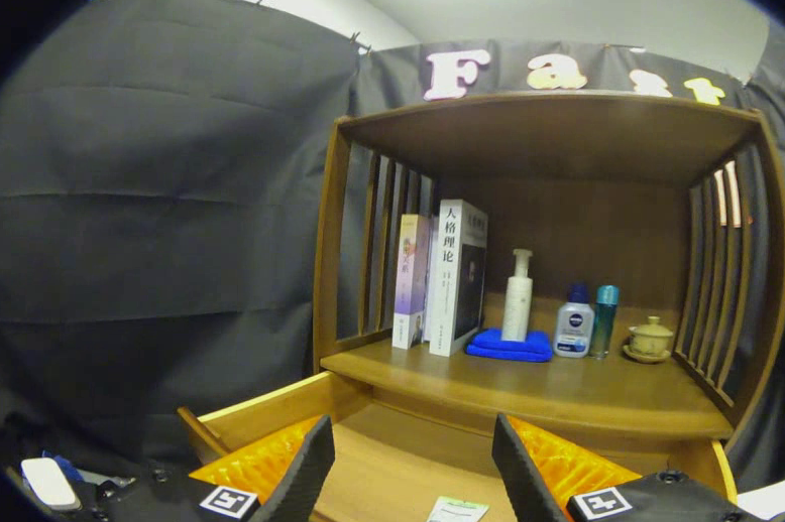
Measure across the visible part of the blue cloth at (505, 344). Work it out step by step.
True size ≈ 12.7 cm
Edges: (470, 343), (550, 347)
Apparent size = sqrt((550 - 470)^2 + (347 - 343)^2) = 80 px
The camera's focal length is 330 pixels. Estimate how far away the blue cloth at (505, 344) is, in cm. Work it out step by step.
Distance = focal length * true size / apparent size = 330 * 12.7 / 80 = 52.4 cm
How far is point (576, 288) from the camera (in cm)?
50.3
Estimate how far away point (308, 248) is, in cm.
101.4
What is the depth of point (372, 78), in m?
1.250
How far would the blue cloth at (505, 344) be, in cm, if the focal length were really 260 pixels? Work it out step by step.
Distance = focal length * true size / apparent size = 260 * 12.7 / 80 = 41.3 cm
